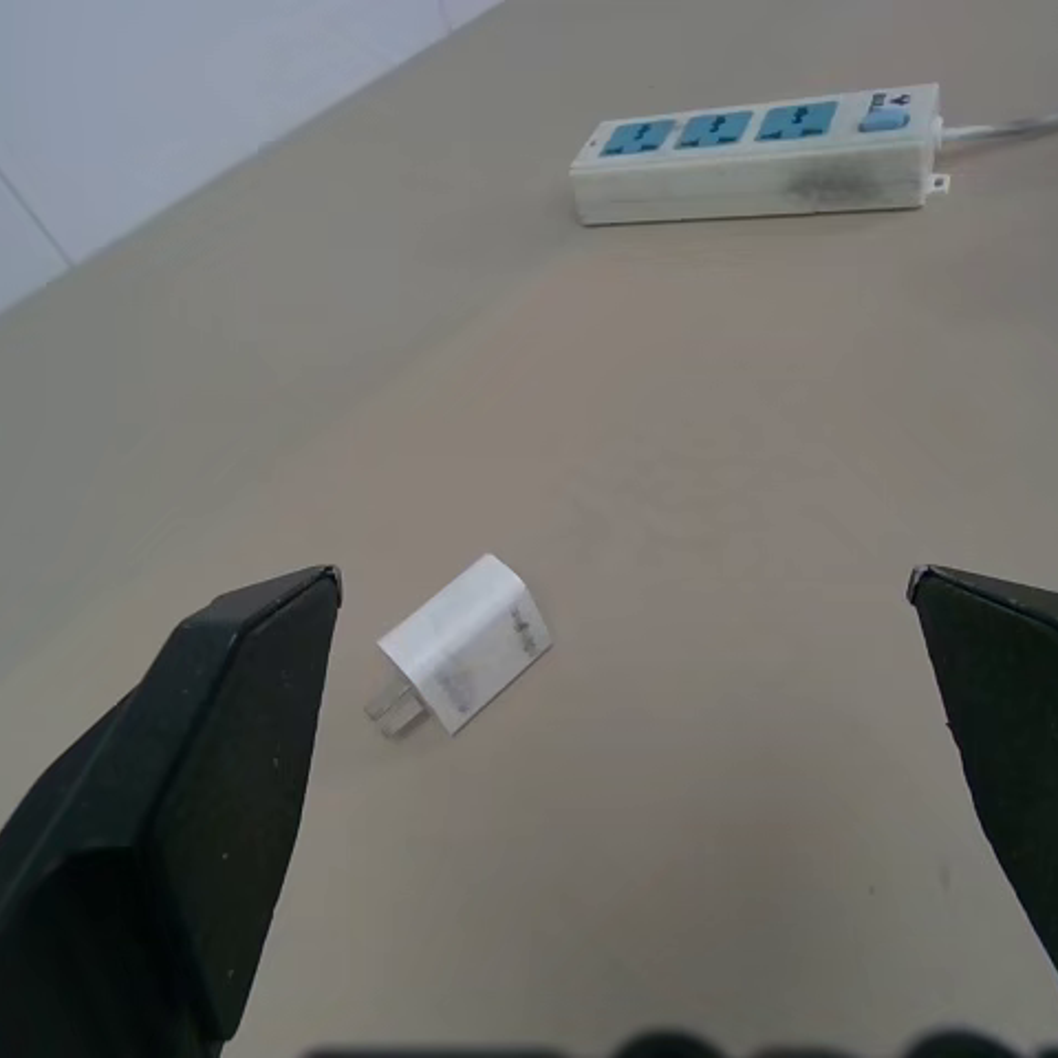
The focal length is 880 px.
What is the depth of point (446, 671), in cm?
24.1
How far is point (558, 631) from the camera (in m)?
0.281
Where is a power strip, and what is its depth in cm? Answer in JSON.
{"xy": [860, 148], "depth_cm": 36.2}
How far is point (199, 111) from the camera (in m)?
0.627
